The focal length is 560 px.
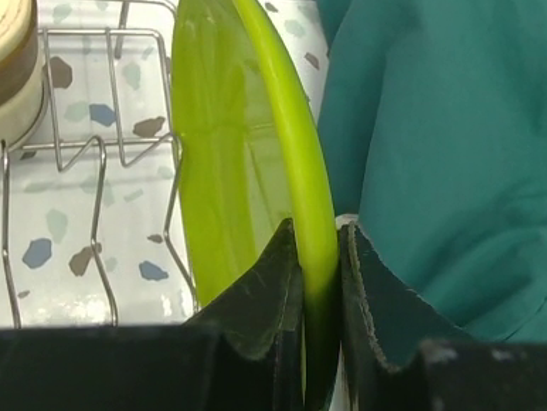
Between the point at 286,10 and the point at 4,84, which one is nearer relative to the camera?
the point at 4,84

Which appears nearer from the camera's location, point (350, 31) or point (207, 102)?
point (207, 102)

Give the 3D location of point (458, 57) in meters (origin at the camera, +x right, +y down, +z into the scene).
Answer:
(0.112, -0.089, 0.323)

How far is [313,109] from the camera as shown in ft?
1.205

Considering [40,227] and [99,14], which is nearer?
[40,227]

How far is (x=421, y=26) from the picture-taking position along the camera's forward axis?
1.022 ft

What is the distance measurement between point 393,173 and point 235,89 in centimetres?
14.1

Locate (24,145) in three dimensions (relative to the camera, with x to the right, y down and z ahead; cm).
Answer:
(-12.5, -3.1, 29.3)

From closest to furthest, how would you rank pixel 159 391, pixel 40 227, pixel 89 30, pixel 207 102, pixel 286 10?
pixel 159 391
pixel 207 102
pixel 40 227
pixel 89 30
pixel 286 10

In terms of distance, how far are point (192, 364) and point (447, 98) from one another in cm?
31.0

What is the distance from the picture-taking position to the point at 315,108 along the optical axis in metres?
0.368

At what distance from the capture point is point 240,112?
0.194 meters

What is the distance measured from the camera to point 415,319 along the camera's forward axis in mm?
83

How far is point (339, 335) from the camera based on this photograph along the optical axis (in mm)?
111

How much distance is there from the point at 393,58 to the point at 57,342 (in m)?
0.309

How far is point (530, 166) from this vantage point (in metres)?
0.342

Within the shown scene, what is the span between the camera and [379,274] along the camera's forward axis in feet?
0.342

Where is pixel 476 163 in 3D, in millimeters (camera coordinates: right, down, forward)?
(123, -25, 327)

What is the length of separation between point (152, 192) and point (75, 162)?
0.043m

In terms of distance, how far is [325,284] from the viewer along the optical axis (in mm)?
109

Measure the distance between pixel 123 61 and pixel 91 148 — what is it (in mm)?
56

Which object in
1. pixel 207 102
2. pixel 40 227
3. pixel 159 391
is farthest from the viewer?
pixel 40 227

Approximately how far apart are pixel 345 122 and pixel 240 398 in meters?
0.304
